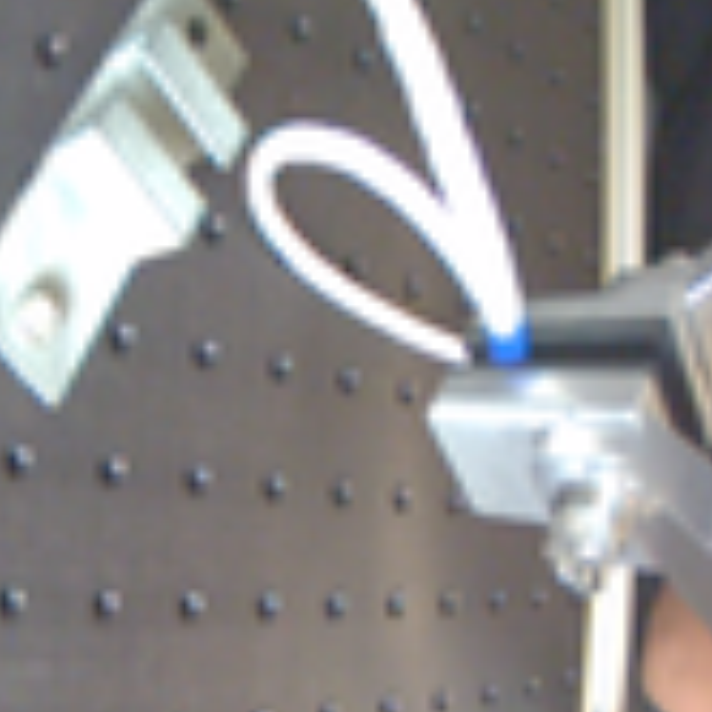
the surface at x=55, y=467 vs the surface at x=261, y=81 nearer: The surface at x=55, y=467.
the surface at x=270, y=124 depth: 25cm.
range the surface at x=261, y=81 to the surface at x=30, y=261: 8cm.
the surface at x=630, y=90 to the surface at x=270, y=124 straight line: 22cm.
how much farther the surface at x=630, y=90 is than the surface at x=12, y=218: 21cm.
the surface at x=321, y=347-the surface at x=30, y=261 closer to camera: The surface at x=30, y=261.
